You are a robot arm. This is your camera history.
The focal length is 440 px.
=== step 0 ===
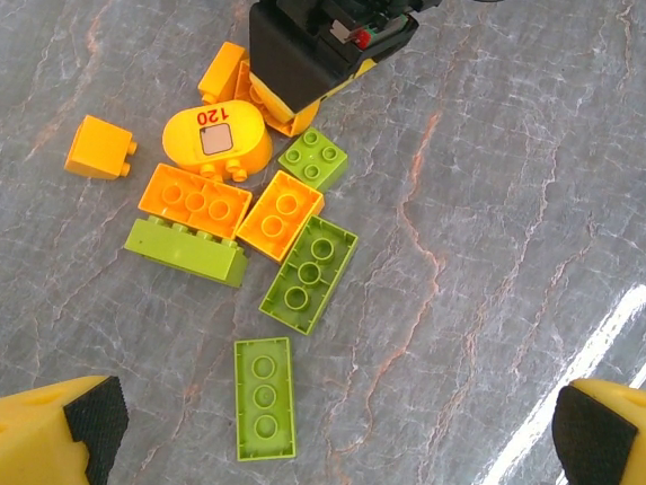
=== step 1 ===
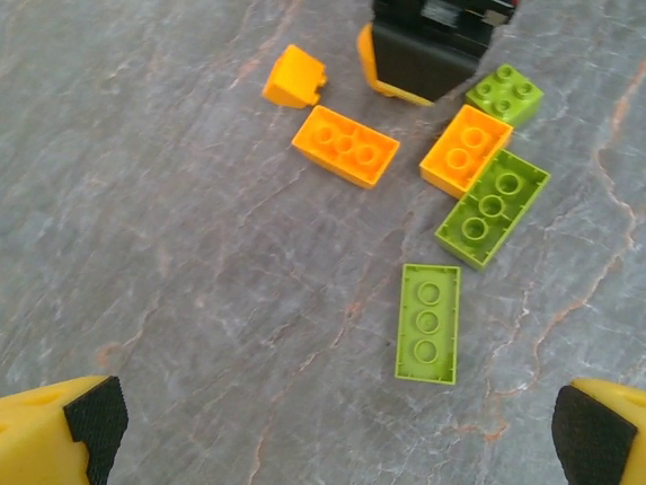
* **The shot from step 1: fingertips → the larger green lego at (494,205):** 191 mm
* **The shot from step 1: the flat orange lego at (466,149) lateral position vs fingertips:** right: 74 mm
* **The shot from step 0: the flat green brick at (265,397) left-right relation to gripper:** left
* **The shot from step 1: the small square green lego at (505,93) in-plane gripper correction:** right: 99 mm, up: 32 mm
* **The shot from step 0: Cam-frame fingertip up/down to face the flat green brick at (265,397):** down
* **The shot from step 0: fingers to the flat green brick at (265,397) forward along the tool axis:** 115 mm
